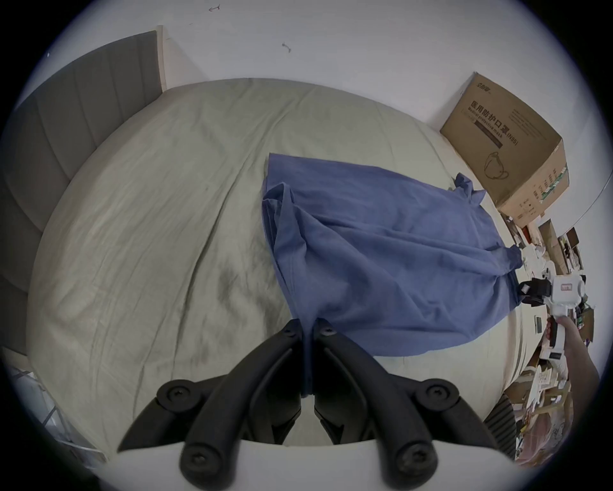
Compute the depth difference, pixel 418,209 minus pixel 407,357. Give it in meters. Roughly is fine.
0.11 m
Compute the depth difference, pixel 375,133 minus pixel 271,343. Give it in meters. Roughly is fine.
0.33 m
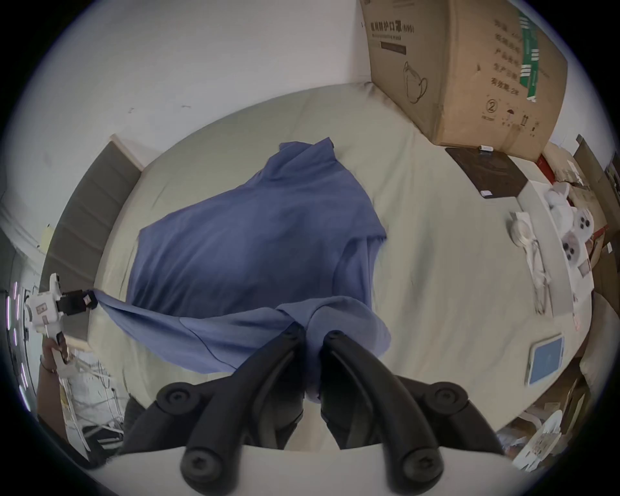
Compute the depth difference, pixel 166,189 minus pixel 344,214. Give it in meters. Roughly is fine.
0.23 m
Compute the depth difference, pixel 204,282 minus pixel 319,377. Give it in meters. Roughly is fine.
0.21 m
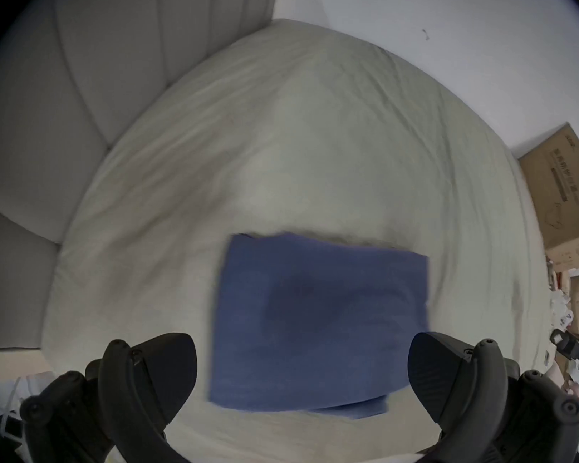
Compute the depth difference, pixel 414,167 minus pixel 345,384. Give it in meters. Roughly is fine.
0.14 m
Compute the depth difference, pixel 407,226 minus pixel 312,280. Give it in meters. Roughly is fine.
0.07 m
